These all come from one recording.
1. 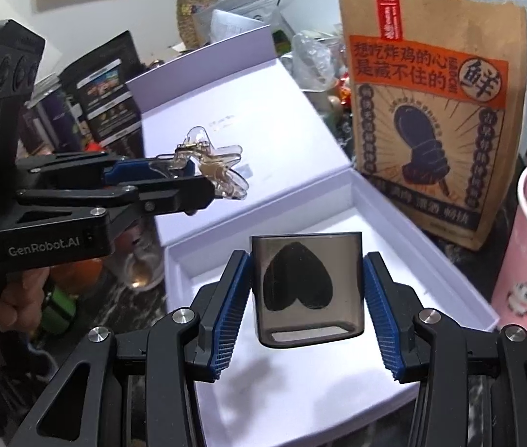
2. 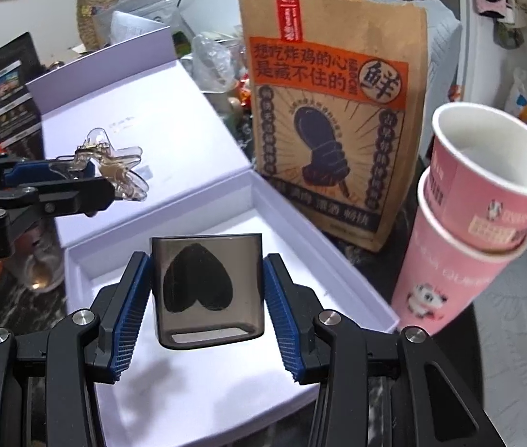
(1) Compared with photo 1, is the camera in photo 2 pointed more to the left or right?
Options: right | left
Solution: right
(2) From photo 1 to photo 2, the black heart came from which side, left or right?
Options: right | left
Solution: right
